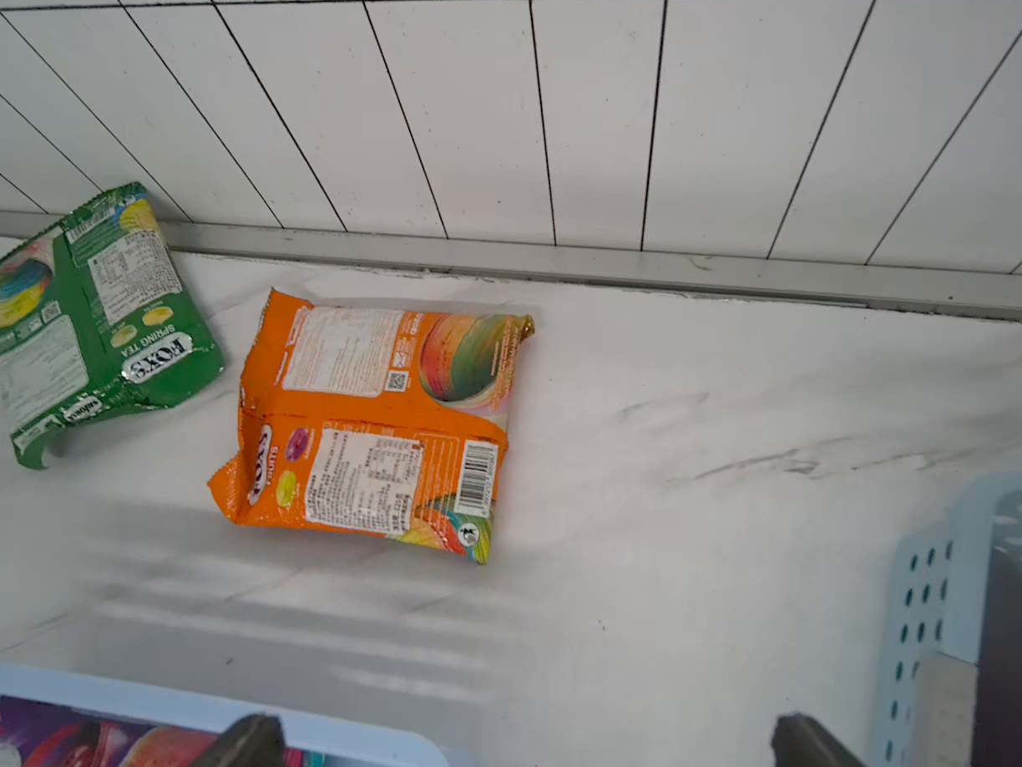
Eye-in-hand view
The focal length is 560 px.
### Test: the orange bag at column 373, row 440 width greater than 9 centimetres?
Yes

